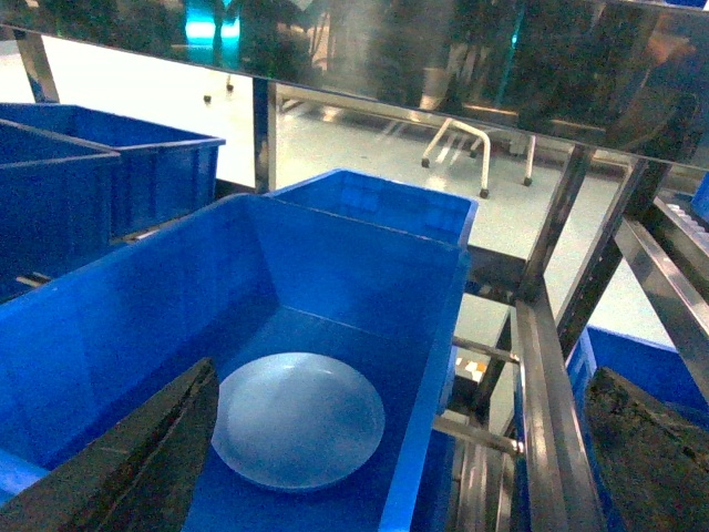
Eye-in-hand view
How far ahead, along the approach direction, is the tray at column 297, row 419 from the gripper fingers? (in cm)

26.9 centimeters.

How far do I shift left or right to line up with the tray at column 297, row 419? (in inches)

Left 3.3 inches.

